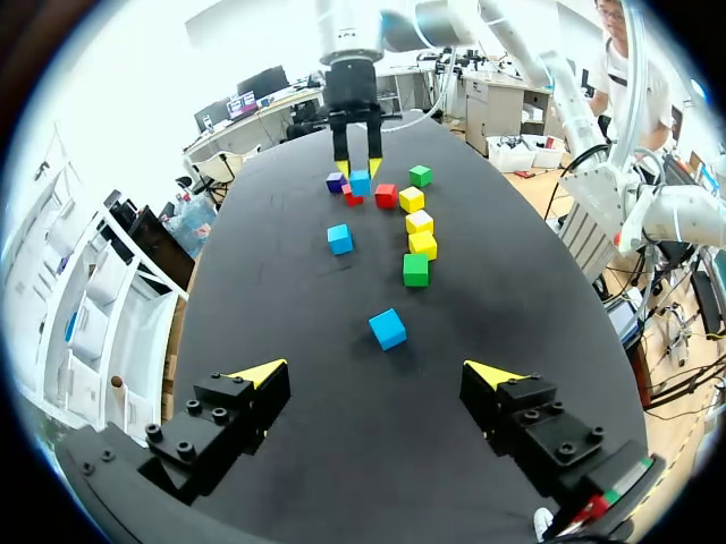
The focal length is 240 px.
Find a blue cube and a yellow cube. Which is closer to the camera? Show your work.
Blue cube: at (387, 325), depth ≈ 25.0 cm
Yellow cube: at (422, 243), depth ≈ 30.6 cm
Comparison: 25.0 < 30.6
Closer to the camera: blue cube
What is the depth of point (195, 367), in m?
0.28
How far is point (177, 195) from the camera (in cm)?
160.5
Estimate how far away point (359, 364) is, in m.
0.26
